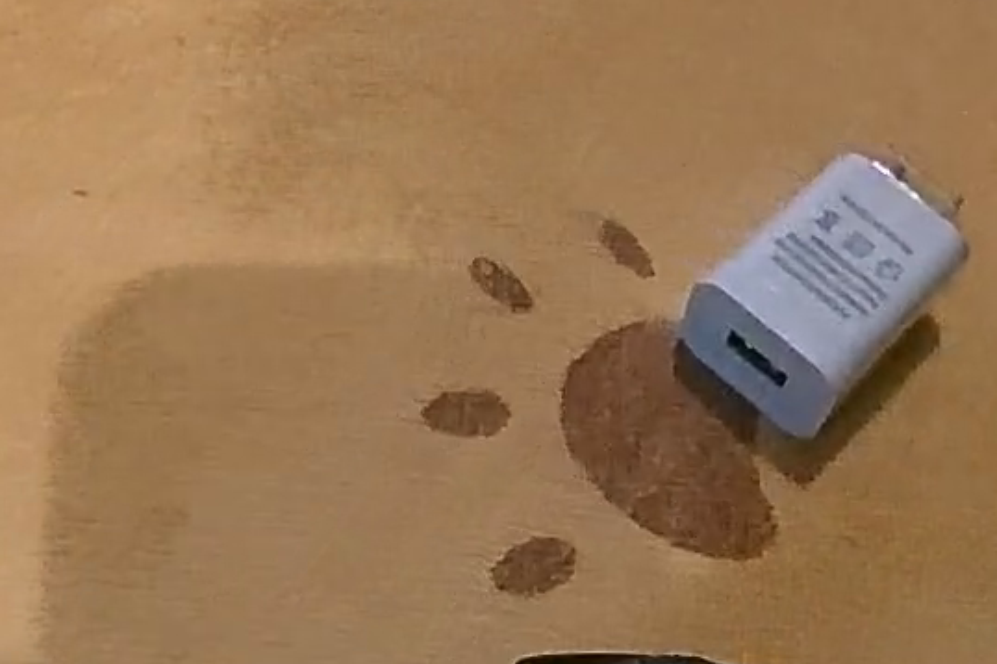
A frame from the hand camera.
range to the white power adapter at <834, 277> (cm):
18
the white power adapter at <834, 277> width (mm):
29
